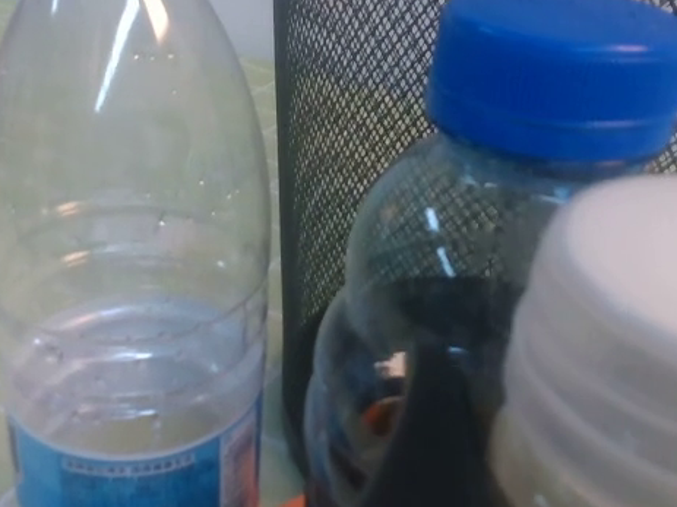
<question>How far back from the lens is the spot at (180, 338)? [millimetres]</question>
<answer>189 millimetres</answer>
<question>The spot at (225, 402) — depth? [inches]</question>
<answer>7.9 inches</answer>
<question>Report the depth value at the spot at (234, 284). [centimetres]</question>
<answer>19.6 centimetres</answer>
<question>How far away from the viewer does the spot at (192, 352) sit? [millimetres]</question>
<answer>191 millimetres</answer>
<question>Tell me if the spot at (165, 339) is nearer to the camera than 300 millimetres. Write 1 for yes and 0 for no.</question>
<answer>1</answer>
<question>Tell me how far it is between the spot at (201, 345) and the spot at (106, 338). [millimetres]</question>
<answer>20 millimetres</answer>
